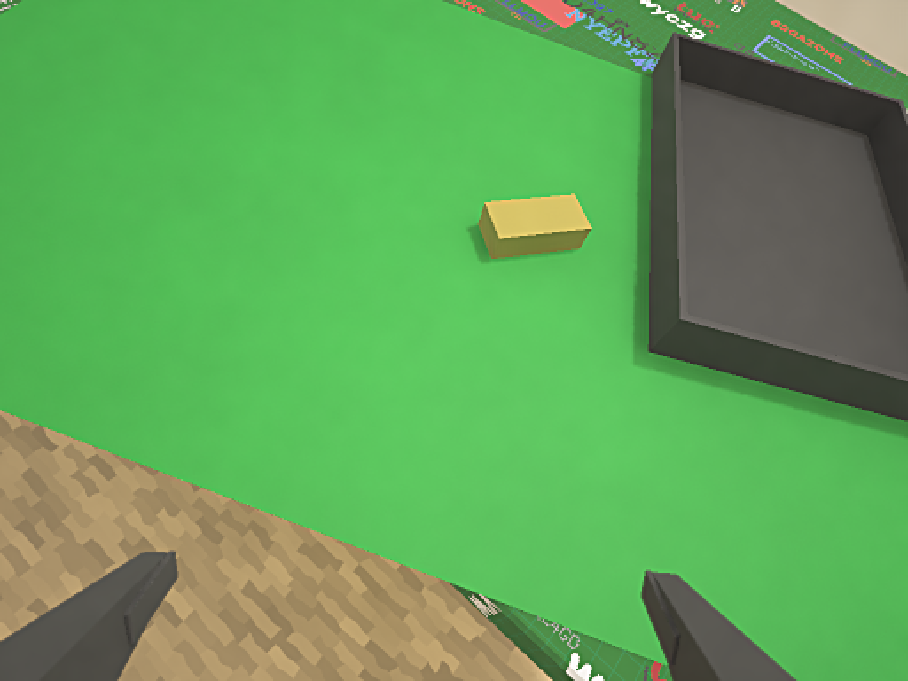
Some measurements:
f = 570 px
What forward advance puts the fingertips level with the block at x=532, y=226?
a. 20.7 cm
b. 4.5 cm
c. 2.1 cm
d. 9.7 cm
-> a
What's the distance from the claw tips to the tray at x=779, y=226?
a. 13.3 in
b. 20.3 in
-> a
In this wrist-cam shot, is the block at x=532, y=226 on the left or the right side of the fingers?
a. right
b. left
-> a
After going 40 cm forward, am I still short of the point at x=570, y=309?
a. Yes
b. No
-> b
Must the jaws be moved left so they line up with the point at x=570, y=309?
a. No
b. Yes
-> a
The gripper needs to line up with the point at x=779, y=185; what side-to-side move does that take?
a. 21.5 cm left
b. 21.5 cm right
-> b
